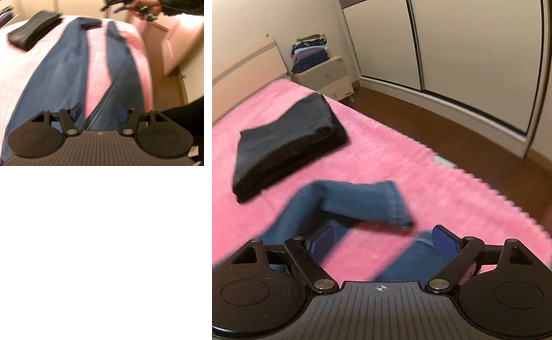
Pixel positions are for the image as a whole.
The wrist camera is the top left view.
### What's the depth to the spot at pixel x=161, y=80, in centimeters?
Estimated at 113.8 centimeters.

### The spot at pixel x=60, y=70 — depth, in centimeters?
Around 30.0 centimeters.

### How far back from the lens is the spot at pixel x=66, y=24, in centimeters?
Maybe 47.7 centimeters.

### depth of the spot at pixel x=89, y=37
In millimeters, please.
406 millimeters from the camera.

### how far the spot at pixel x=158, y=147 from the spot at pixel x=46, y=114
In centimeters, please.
Straight line: 9.9 centimeters.

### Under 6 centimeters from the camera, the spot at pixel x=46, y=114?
no

